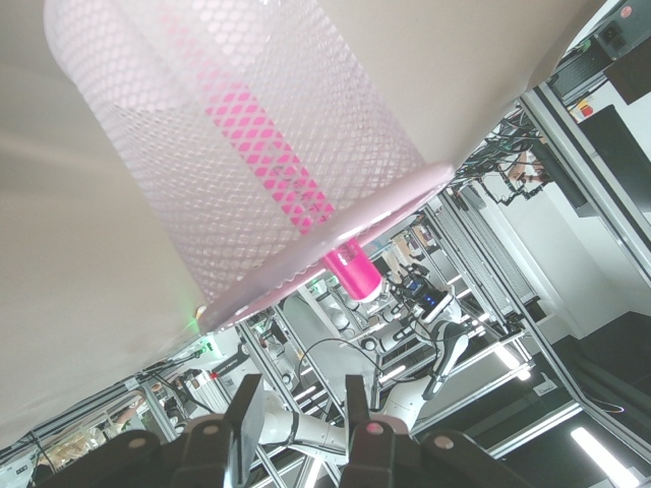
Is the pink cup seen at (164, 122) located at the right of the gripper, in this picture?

Nope

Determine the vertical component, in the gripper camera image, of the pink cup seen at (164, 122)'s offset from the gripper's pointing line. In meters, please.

Up 0.099 m

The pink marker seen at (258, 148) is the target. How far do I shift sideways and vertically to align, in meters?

Left 0.007 m and up 0.092 m

